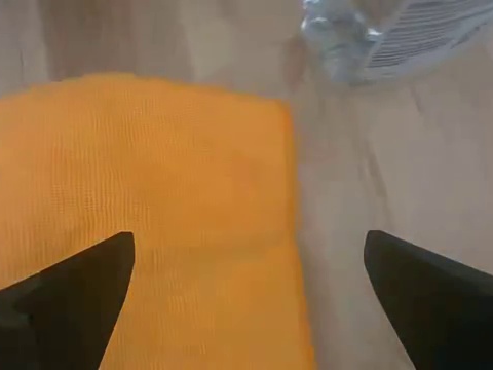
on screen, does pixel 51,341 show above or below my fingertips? In the picture, pixel 51,341 is below the fingertips.
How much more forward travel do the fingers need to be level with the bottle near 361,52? Around 0.116 m to go.
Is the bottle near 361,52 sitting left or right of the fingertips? For the bottle near 361,52, it's right.
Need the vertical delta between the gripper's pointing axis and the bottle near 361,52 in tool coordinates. A correction of 0.061 m up.
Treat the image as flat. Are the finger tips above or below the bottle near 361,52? The finger tips appear below the bottle near 361,52 in the image.
